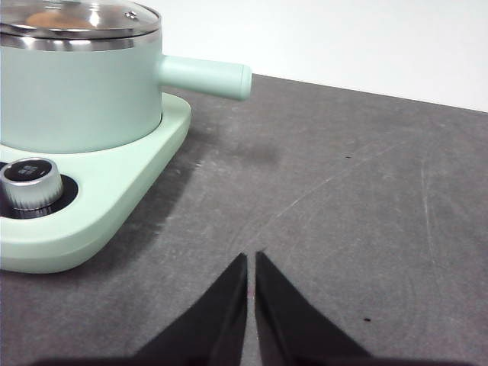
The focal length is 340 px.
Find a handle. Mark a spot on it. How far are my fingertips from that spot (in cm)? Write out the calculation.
Where the fingertips would meet: pixel (252, 264), depth ≈ 12.3 cm
Handle: pixel (221, 79), depth ≈ 30.0 cm
Ahead = object depth - fingertip depth = 30.0 - 12.3 = 17.7 cm
Right of the fingertips ≈ -2.6 cm
Down from the fingertips ≈ -11.9 cm
Straight-line distance = sqrt(ahead^2 + right^2 + down^2) = sqrt(17.7^2 + (-2.6)^2 + (-11.9)^2) = 21.5 cm
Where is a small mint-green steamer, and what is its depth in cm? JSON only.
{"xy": [87, 72], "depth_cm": 24.9}
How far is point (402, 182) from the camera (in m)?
0.418
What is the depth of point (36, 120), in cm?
25.8
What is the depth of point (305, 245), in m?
0.305
